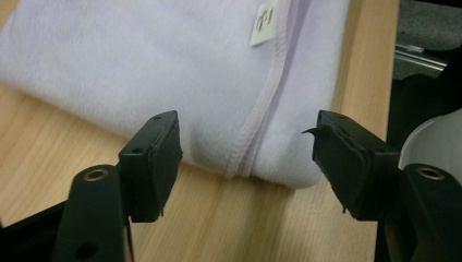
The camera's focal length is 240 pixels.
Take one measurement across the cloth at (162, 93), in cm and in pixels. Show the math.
Real size ~ 17.4 cm
Endpoints: (31, 93), (333, 93)
Size in pixels = 333 - 31 = 302 px
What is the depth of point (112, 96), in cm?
10.7
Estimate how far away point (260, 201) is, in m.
0.13
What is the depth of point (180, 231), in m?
0.12
